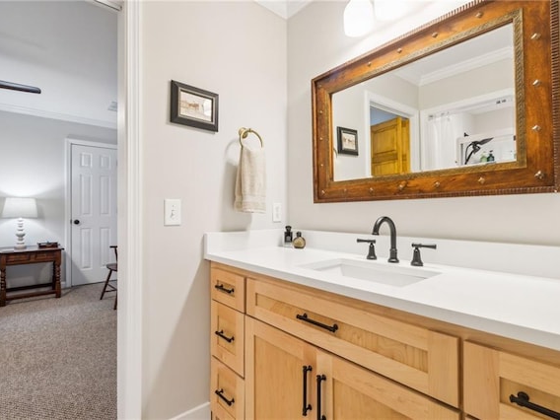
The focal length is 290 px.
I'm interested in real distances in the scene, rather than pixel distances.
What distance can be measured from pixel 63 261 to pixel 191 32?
395 cm

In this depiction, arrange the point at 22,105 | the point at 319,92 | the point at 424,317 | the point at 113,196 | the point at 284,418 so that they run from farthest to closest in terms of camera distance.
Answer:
the point at 113,196 > the point at 22,105 > the point at 319,92 > the point at 284,418 > the point at 424,317

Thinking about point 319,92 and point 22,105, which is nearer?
point 319,92

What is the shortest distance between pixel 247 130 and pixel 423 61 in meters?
0.90

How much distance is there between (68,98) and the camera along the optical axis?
3.45 metres

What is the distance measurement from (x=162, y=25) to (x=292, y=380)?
5.41 ft

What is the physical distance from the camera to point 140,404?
125 centimetres

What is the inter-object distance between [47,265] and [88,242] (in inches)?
22.3

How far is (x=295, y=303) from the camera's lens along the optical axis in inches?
40.3

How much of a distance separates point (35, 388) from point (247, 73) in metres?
2.34

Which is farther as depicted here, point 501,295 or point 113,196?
point 113,196

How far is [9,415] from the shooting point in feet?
4.85

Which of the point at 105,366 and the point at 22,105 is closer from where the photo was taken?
the point at 105,366

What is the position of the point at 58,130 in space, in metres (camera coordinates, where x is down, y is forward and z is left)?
(-1.14, 3.97, 3.19)

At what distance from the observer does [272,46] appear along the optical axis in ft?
6.03

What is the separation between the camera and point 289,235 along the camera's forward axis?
178 cm

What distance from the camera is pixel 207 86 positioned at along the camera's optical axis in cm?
152

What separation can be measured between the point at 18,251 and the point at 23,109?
192cm

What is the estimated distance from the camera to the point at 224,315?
1.36 m

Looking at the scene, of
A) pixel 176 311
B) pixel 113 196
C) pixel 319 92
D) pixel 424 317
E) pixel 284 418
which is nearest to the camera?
pixel 424 317

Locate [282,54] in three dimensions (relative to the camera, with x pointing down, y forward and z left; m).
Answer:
(-1.02, 1.89, -0.01)

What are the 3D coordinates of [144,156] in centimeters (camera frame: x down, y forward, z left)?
(-24, 128, 62)

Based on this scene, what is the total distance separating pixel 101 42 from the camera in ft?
7.69
